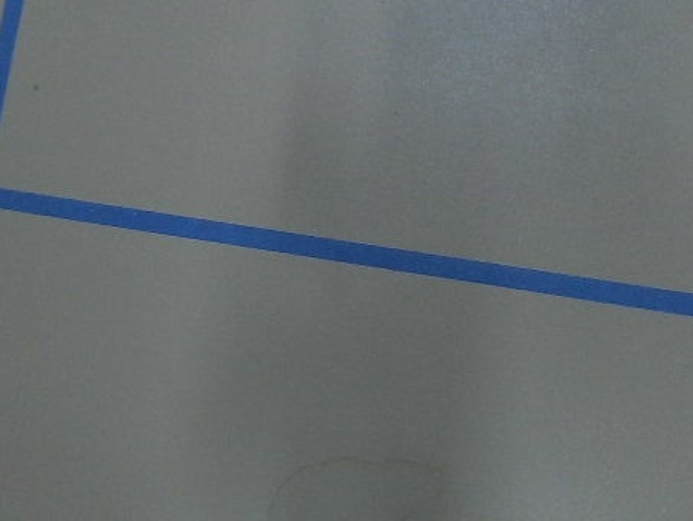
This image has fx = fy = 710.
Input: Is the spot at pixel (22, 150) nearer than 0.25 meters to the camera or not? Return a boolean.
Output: False
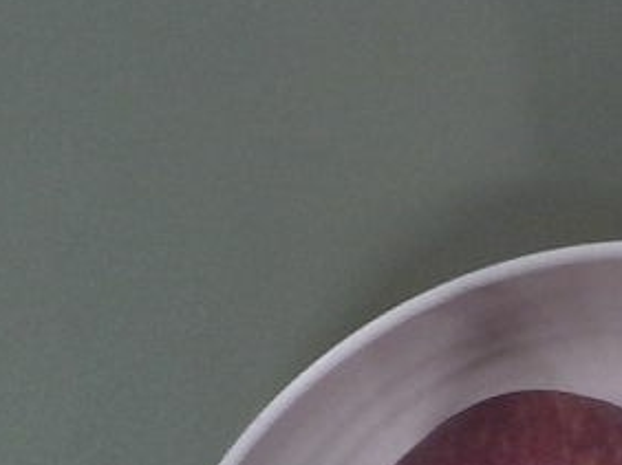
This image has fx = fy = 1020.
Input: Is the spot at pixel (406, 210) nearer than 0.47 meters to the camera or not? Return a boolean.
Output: True
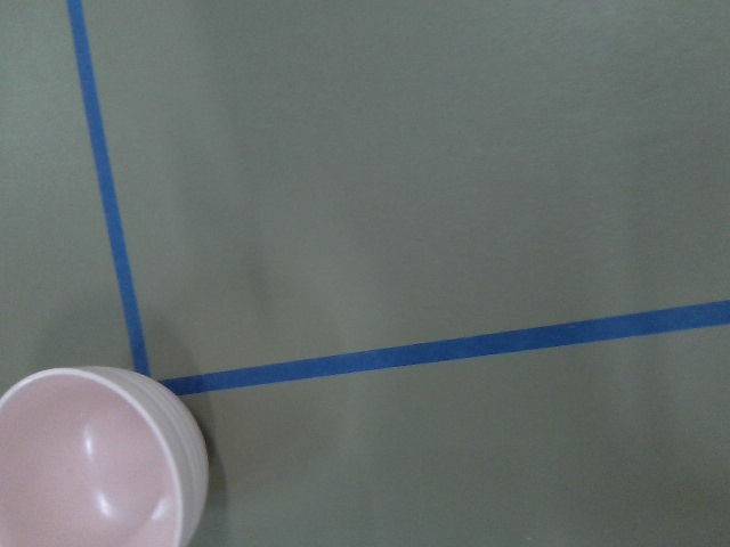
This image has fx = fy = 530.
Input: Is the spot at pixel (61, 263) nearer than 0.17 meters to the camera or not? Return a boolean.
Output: False
